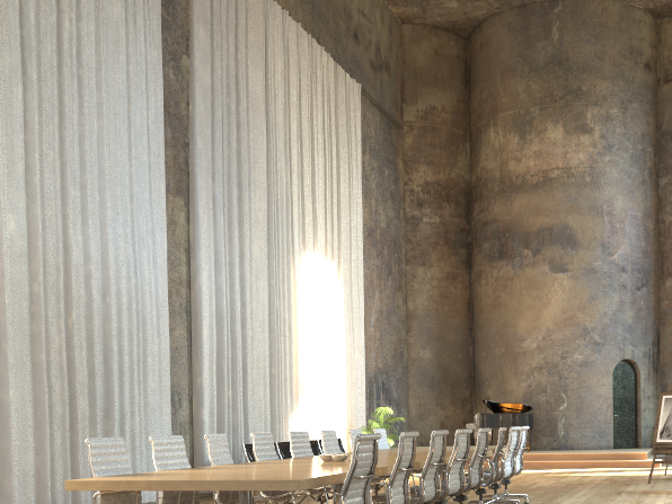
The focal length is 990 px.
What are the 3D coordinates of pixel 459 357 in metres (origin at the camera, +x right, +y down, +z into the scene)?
(3.33, 2.82, 26.76)

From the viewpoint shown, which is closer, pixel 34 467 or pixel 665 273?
pixel 34 467

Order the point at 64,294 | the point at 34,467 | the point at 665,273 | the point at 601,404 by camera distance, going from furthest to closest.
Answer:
the point at 665,273
the point at 601,404
the point at 64,294
the point at 34,467

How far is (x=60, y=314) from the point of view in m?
12.1

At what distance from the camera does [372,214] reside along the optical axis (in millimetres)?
24188

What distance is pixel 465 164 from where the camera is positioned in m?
27.9

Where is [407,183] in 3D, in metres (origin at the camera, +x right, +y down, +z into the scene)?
(1.91, -1.77, 26.97)

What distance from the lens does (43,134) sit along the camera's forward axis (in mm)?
12219

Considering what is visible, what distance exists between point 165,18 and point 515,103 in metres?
12.7

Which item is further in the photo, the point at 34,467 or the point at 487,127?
the point at 487,127

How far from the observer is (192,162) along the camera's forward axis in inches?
620

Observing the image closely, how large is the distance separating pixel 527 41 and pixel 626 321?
749cm

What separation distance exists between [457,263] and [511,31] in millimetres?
5969

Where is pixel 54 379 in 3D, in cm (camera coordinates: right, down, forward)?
(-326, 149, 1179)

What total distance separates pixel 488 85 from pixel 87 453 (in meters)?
17.7

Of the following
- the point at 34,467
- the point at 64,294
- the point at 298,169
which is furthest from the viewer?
the point at 298,169

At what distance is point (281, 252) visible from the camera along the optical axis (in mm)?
18458

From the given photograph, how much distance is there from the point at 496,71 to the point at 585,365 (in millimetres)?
7981

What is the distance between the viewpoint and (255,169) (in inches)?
695

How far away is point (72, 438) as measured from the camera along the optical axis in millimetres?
12003

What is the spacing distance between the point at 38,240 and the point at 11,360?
146cm

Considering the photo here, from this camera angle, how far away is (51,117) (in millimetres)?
12411

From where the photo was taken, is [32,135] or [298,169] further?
[298,169]
